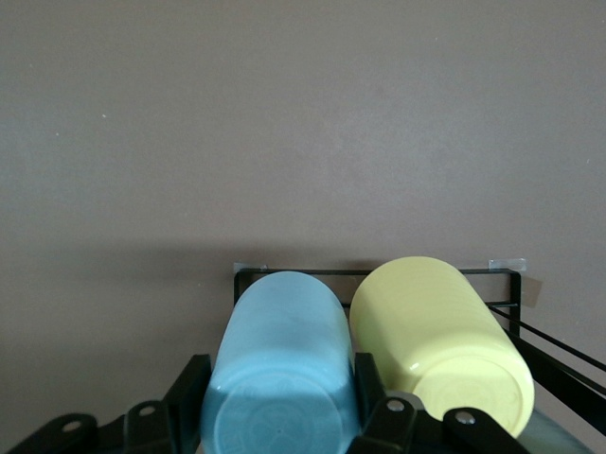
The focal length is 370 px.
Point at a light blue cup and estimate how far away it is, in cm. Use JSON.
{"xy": [280, 396], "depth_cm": 13.0}
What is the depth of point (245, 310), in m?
0.182
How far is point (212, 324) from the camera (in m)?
0.304
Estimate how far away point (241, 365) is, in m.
0.134
